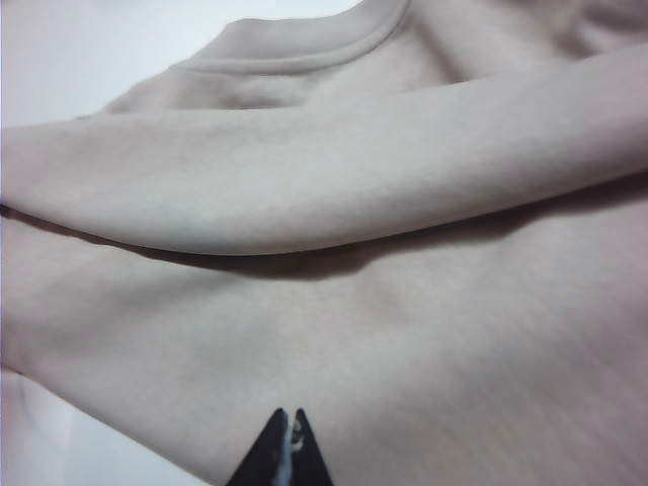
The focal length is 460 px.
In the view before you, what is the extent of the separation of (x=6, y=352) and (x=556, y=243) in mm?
333

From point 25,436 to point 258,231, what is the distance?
23.9 centimetres

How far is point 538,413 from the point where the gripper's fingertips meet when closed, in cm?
9.0

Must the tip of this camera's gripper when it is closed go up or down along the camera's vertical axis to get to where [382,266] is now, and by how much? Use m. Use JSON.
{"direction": "up", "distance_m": 0.027}

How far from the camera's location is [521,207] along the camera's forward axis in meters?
0.169

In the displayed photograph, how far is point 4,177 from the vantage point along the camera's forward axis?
1.009 feet

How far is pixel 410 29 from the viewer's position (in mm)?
218

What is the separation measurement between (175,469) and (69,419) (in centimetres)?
10.7

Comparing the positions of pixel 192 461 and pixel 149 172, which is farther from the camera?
pixel 149 172

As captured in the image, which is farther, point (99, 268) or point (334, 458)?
point (99, 268)

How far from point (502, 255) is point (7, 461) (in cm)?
35.1

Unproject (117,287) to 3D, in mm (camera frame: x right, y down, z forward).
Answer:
(-122, 26, 266)

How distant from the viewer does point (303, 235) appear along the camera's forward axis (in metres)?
0.199

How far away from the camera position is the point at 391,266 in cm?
18.6

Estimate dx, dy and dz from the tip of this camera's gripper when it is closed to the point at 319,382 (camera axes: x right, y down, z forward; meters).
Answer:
(0.005, 0.020, 0.091)

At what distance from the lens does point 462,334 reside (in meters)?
0.160

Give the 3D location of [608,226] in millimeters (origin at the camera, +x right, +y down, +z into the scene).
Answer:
(90, -5, 150)

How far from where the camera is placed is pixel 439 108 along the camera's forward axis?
7.60 inches

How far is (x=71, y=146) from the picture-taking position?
29.6 centimetres

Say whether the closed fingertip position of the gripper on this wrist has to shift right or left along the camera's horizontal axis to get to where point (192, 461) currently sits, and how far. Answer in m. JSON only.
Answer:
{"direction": "left", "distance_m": 0.054}

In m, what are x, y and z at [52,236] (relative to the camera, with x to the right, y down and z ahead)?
(-0.189, -0.003, 0.316)

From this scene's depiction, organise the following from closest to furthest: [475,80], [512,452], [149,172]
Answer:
[512,452]
[475,80]
[149,172]

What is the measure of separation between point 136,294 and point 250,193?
96 millimetres

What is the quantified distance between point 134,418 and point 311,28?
0.230m

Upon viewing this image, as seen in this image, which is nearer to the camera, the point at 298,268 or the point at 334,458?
the point at 334,458

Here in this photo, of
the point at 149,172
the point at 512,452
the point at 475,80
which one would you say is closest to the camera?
the point at 512,452

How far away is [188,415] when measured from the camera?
0.221m
